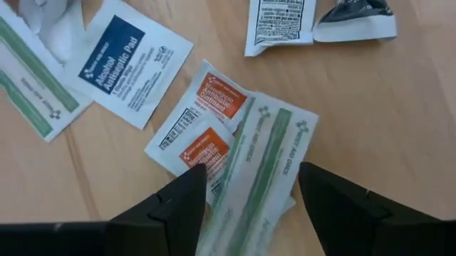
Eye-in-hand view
> Would shifting the gripper to the right, as the camera sees it, shrink its sideways misalignment with the green-striped strip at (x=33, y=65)?
(1) no
(2) yes
1
> To bring the green-striped strip horizontally closer to the white printed packet at (x=122, y=68), is moving it leftward in the image the wrong way?
(1) no
(2) yes
2
> Of the gripper's right or left sides in the wrist camera view, which one has the white printed packet at (x=122, y=68)?
(1) right
(2) left
2
